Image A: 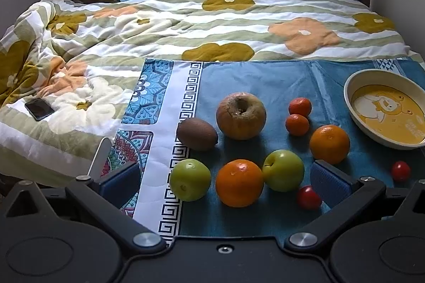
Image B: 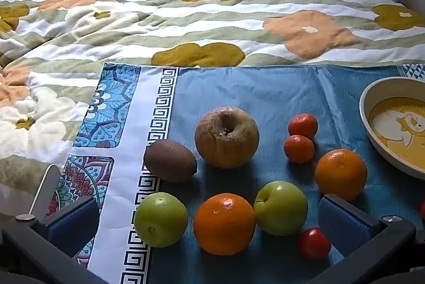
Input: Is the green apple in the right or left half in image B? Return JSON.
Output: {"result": "right"}
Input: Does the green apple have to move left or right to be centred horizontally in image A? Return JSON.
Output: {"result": "left"}
